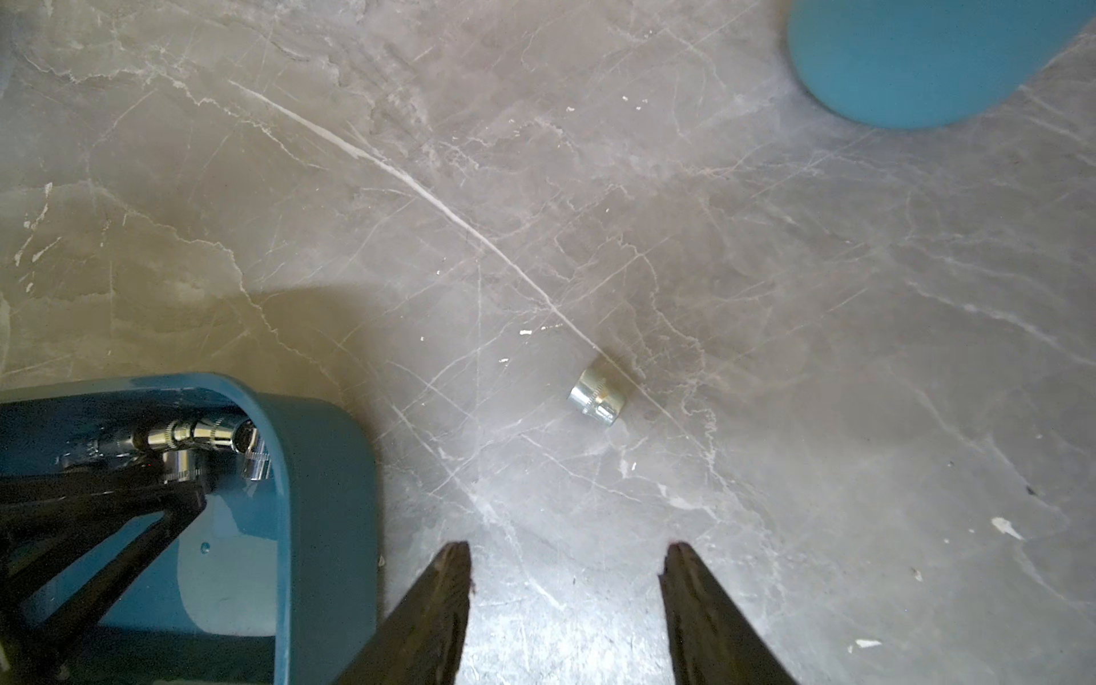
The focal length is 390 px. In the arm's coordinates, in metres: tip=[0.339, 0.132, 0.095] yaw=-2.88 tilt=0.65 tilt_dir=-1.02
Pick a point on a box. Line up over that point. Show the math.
Box: pixel (321, 475)
Going straight down, the gripper lands at: (595, 491)
Error right in the image ~ -0.107 m
Error up in the image ~ 0.009 m
Image right, in the arm's axes = (cos(yaw), sin(yaw)) = (cos(-2.88), sin(-2.88)) = (-0.966, -0.259)
Image up, in the arm's axes = (-sin(yaw), cos(yaw)) = (0.259, -0.966)
Move = error right * image right + error up * image up = -0.107 * (-0.966, -0.259) + 0.009 * (0.259, -0.966) = (0.106, 0.019) m
Goal = tip + move = (0.339, 0.132) + (0.106, 0.019) = (0.445, 0.151) m
Distance to move = sqrt(0.106**2 + 0.019**2) = 0.108 m
Lined up before moving (within 0.02 m)? 0.108 >= 0.02, so no
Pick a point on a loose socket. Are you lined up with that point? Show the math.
Loose socket: pixel (597, 395)
Going straight down, the gripper lands at: (595, 491)
Error right in the image ~ 0.004 m
Error up in the image ~ 0.041 m
Image right, in the arm's axes = (cos(yaw), sin(yaw)) = (cos(-2.88), sin(-2.88)) = (-0.966, -0.259)
Image up, in the arm's axes = (-sin(yaw), cos(yaw)) = (0.259, -0.966)
Move = error right * image right + error up * image up = 0.004 * (-0.966, -0.259) + 0.041 * (0.259, -0.966) = (0.007, -0.041) m
Goal = tip + move = (0.339, 0.132) + (0.007, -0.041) = (0.346, 0.091) m
Distance to move = sqrt(0.007**2 + (-0.041)**2) = 0.042 m
Lined up (within 0.02 m)? 0.042 >= 0.02, so no
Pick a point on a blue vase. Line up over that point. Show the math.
Blue vase: pixel (926, 58)
Going straight down, the gripper lands at: (595, 491)
Error right in the image ~ 0.127 m
Error up in the image ~ 0.156 m
Image right, in the arm's axes = (cos(yaw), sin(yaw)) = (cos(-2.88), sin(-2.88)) = (-0.966, -0.259)
Image up, in the arm's axes = (-sin(yaw), cos(yaw)) = (0.259, -0.966)
Move = error right * image right + error up * image up = 0.127 * (-0.966, -0.259) + 0.156 * (0.259, -0.966) = (-0.082, -0.184) m
Goal = tip + move = (0.339, 0.132) + (-0.082, -0.184) = (0.257, -0.052) m
Distance to move = sqrt((-0.082)**2 + (-0.184)**2) = 0.201 m
Lined up before moving (within 0.02 m)? 0.201 >= 0.02, so no
